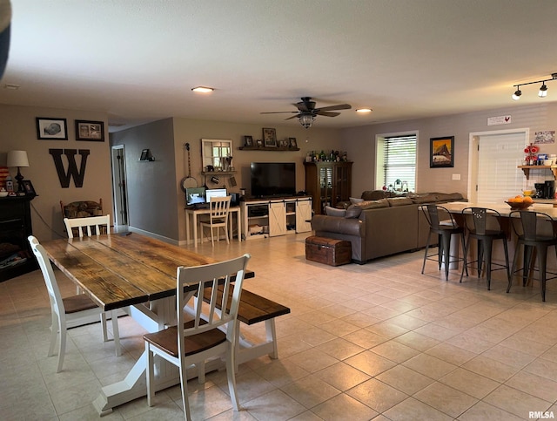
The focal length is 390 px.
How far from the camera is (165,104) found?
585 cm

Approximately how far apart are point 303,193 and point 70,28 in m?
6.49

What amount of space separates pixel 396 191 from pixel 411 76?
15.6 feet

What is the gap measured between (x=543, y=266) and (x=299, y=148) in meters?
6.03

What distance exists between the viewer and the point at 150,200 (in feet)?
27.6

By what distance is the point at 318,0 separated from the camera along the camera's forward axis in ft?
7.85

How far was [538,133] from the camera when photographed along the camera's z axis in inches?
259

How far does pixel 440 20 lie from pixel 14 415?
3678 mm

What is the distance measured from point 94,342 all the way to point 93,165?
397 centimetres

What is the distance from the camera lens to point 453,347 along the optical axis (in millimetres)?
3035

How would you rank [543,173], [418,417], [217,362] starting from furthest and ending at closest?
1. [543,173]
2. [217,362]
3. [418,417]

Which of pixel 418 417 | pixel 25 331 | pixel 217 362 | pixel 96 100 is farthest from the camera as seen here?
pixel 96 100

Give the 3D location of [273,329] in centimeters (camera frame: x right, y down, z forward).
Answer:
(-3, 86, 285)

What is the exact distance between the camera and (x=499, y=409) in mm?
2264

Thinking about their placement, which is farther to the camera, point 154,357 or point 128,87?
point 128,87

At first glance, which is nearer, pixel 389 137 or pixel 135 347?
pixel 135 347

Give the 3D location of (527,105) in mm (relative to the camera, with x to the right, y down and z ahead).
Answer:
(4183, -1752, 6621)

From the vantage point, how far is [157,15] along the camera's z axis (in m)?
2.56

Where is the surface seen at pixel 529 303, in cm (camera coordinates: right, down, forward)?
(250, 93, 393)

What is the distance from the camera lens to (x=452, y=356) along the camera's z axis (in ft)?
9.51

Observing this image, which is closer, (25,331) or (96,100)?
(25,331)

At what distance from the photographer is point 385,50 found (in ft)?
11.1

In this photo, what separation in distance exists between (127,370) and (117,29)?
2.41 m
